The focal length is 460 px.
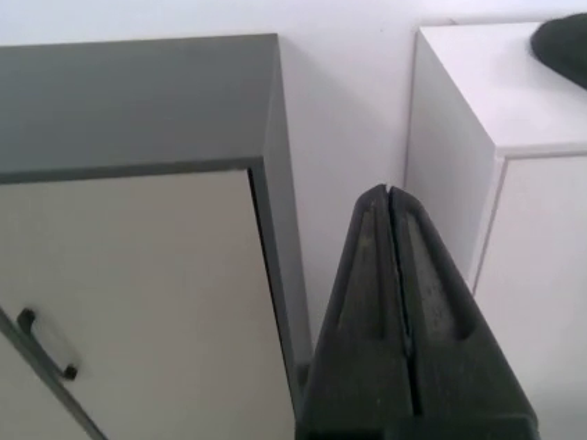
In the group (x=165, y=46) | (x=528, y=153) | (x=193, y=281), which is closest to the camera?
(x=528, y=153)

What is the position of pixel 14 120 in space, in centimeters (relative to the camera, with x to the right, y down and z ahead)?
(-23.1, -8.3, 40.8)

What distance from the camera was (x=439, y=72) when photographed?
44.8 centimetres

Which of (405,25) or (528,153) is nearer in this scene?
(528,153)

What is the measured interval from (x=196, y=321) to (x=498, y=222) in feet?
0.955

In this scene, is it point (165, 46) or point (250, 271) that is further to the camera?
point (165, 46)

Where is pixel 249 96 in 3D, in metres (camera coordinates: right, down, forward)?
(-0.038, -0.109, 0.410)

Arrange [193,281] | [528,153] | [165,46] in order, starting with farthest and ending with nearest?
[165,46] → [193,281] → [528,153]

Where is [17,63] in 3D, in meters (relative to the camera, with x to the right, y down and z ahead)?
(-0.289, -0.166, 0.517)

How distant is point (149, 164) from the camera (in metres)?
0.336

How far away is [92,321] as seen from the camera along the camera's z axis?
0.443 metres

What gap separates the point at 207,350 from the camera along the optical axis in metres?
0.471

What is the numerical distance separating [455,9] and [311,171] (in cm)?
28.3

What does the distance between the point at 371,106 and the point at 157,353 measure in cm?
38.9

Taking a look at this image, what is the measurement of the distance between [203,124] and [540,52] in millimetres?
342

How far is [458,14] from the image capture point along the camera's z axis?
0.517 metres

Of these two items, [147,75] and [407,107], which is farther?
[407,107]

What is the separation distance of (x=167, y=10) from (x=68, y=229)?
29.4 cm

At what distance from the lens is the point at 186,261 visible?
1.285 ft

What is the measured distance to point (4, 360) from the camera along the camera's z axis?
480mm

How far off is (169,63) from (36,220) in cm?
21.0

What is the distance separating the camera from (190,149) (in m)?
0.346

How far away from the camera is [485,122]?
348 mm
